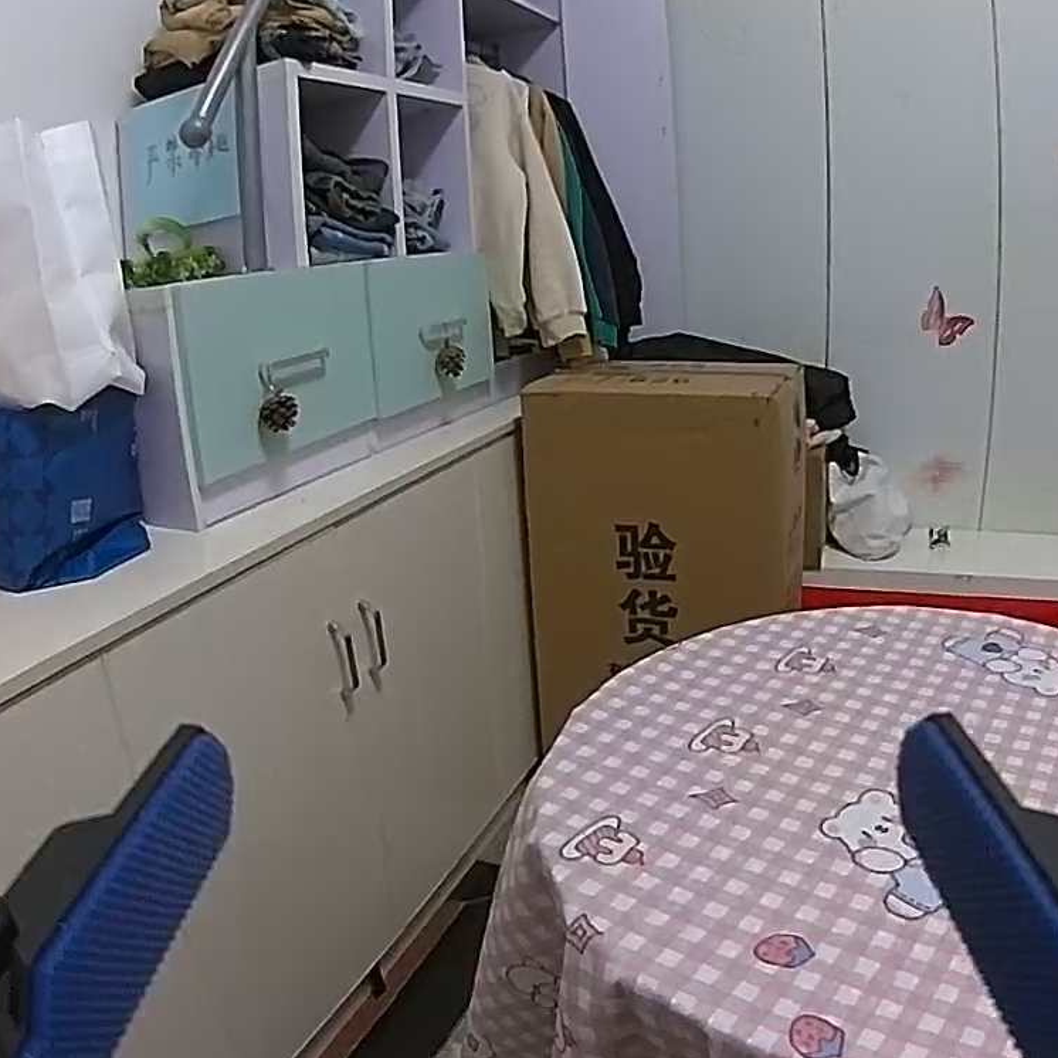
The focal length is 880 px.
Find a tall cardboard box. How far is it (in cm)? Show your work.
Location: (660, 472)
Endpoints: (530, 556), (803, 545)
Apparent span = √((803 - 530)² + (556 - 545)²) = 273 px
True span ≈ 47.4 cm
Distance = focal length · true span / apparent span = 880 · 47.4 / 273 = 152.8 cm
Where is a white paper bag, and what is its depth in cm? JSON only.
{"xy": [4, 248], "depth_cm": 76.0}
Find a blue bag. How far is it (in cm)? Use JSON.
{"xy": [21, 498], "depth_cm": 80.1}
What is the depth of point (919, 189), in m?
1.76
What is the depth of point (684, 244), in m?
1.98
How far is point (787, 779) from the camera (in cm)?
58.2
